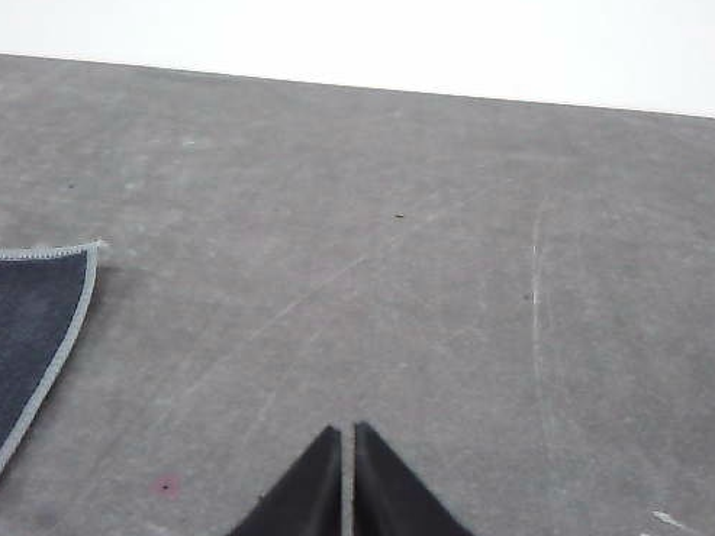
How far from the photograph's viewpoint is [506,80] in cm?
69.5

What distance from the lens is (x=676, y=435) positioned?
0.296 m

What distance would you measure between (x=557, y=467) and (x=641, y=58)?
0.542 m

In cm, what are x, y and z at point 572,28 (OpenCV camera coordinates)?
(21.3, -23.8, 66.7)

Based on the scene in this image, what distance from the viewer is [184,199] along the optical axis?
17.66 inches

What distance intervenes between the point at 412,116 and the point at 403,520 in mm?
578

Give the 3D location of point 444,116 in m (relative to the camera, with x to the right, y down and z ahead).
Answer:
(0.084, -0.146, 0.642)

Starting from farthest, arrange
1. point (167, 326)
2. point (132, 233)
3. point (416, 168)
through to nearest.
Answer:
point (416, 168) → point (132, 233) → point (167, 326)

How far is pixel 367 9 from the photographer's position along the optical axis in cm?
66.3

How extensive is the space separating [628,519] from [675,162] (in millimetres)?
424

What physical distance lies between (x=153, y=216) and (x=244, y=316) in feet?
0.408

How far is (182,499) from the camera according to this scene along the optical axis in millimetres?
242

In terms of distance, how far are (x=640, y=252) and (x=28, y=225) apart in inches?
15.41

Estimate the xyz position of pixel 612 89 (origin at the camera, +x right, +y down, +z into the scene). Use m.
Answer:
(0.265, -0.186, 0.696)

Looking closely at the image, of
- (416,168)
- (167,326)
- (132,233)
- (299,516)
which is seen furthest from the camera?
(416,168)

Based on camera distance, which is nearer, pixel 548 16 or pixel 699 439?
pixel 699 439

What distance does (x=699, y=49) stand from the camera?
0.673 meters

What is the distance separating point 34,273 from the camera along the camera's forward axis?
35.3 cm

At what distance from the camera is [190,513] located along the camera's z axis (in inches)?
9.34

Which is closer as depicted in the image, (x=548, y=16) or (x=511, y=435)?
(x=511, y=435)

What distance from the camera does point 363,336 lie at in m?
0.335

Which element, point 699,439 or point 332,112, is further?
point 332,112

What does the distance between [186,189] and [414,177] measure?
0.568 ft
